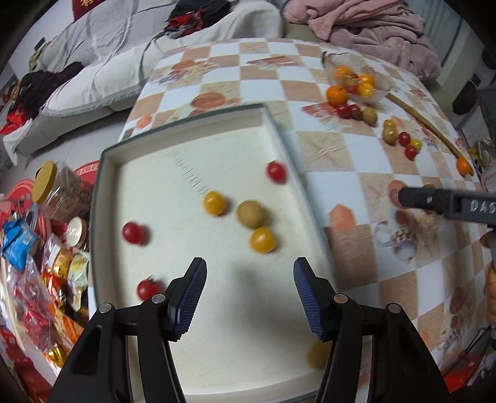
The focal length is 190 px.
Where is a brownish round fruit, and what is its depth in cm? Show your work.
Pixel: (252, 214)
Edges: (240, 203), (263, 225)
Size in the image = √((263 - 240)² + (225 - 203)²) = 32 px
Actual size ≈ 2.6 cm
Distance = focal length · actual size / size in the image = 190 · 2.6 / 32 = 15.4 cm
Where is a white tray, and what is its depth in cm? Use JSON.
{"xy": [270, 124], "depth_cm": 19.1}
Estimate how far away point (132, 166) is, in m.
0.20
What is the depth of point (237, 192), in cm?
18.8
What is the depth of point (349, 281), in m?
0.16
